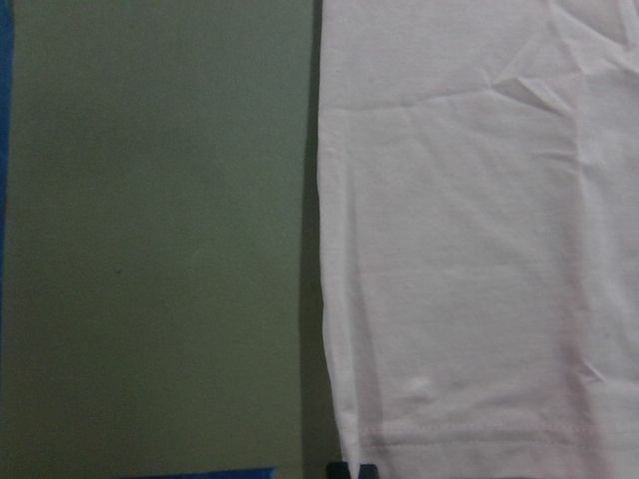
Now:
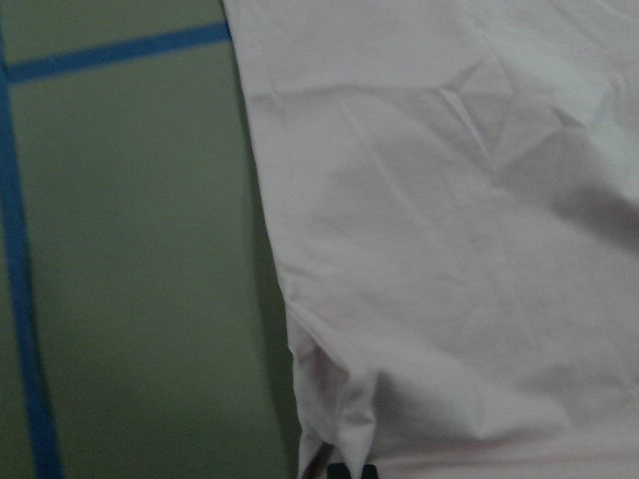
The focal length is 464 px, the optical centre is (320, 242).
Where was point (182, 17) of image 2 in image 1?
out of view
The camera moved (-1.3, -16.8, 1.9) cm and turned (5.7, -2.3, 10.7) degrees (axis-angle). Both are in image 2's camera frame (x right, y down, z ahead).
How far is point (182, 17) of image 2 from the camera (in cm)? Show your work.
Match in image 1: out of view, so can't triangulate
Estimated depth ≈ 22.5 cm
